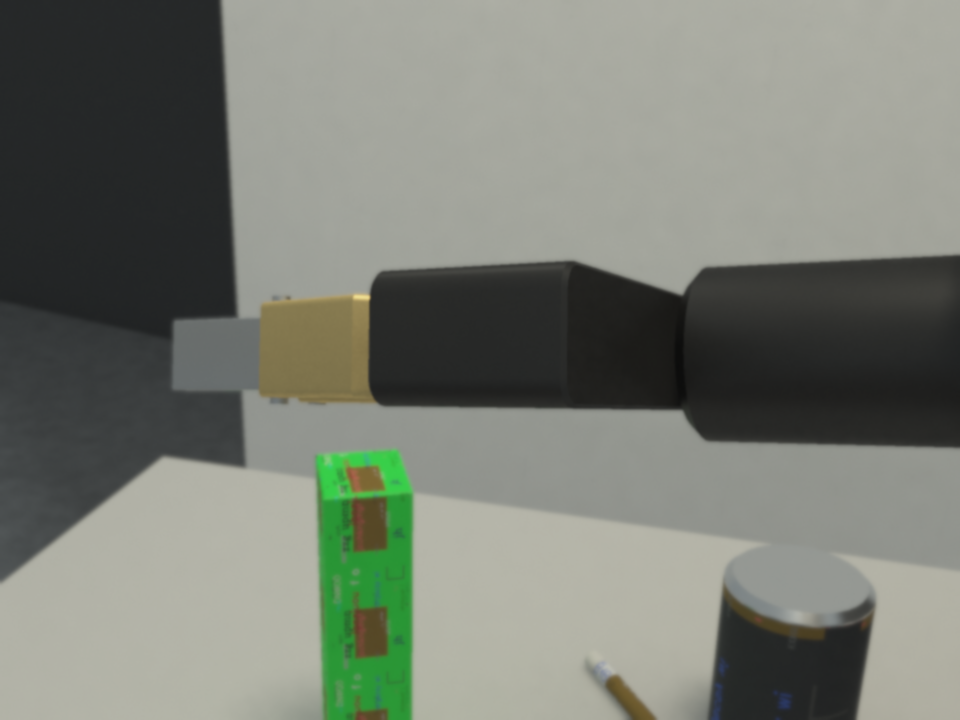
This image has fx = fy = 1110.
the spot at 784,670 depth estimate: 53.5 cm
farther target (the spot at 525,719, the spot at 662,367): the spot at 525,719
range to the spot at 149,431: 327.8 cm
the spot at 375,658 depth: 51.7 cm
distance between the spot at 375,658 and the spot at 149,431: 291.3 cm
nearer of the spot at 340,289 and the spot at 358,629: the spot at 358,629
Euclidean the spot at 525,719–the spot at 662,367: 43.1 cm
